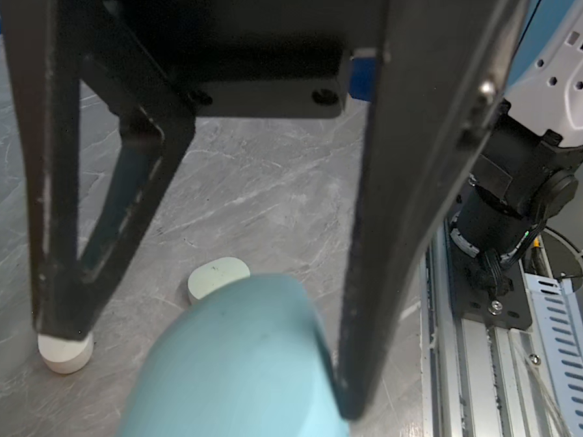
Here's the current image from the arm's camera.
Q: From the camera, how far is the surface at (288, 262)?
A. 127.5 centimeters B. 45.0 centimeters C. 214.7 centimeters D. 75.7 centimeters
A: B. 45.0 centimeters
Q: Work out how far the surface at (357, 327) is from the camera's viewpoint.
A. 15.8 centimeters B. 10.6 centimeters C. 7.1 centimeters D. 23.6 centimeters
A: C. 7.1 centimeters
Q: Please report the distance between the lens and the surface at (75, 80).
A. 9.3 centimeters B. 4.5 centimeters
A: A. 9.3 centimeters
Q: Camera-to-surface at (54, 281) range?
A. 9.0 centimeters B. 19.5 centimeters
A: A. 9.0 centimeters
